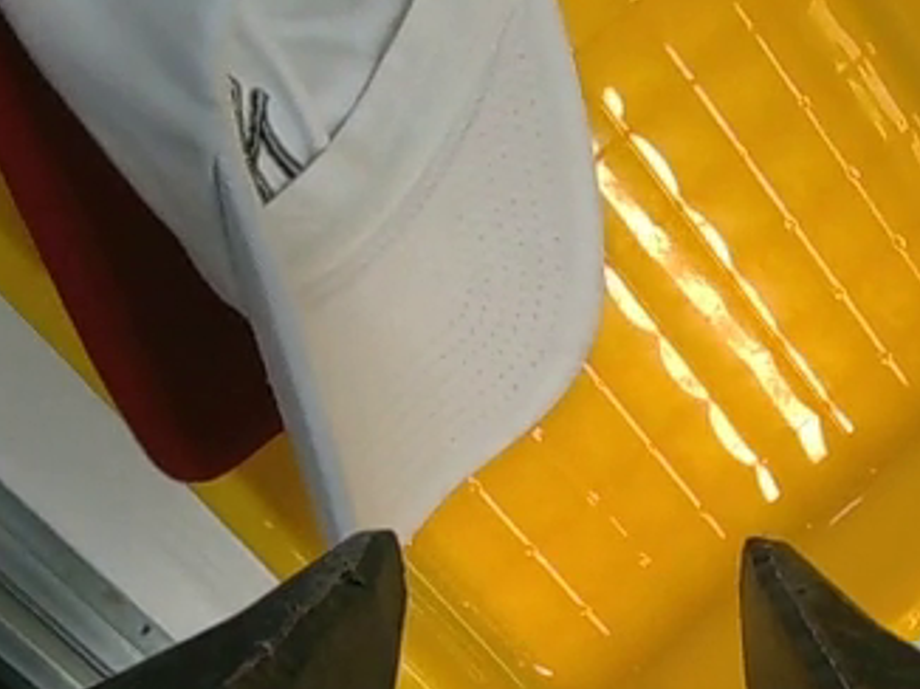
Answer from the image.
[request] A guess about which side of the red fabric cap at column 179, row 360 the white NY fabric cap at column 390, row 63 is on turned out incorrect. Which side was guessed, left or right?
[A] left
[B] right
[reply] A
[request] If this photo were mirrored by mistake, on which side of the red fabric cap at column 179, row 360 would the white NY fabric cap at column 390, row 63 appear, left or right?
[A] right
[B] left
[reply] B
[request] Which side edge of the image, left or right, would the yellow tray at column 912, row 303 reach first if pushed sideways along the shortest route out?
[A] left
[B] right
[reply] B
